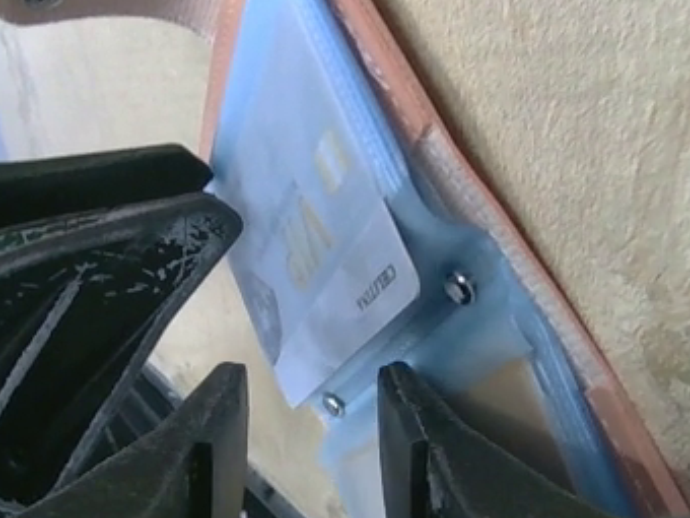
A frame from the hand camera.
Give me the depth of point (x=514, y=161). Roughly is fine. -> around 11 cm
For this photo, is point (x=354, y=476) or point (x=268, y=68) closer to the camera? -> point (x=268, y=68)
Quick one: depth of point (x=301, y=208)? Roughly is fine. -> around 15 cm
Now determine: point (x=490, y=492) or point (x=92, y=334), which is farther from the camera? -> point (x=92, y=334)
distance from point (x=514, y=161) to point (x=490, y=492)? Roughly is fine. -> around 5 cm
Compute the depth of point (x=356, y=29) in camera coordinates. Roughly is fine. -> around 12 cm
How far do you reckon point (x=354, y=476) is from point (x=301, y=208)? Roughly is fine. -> around 7 cm
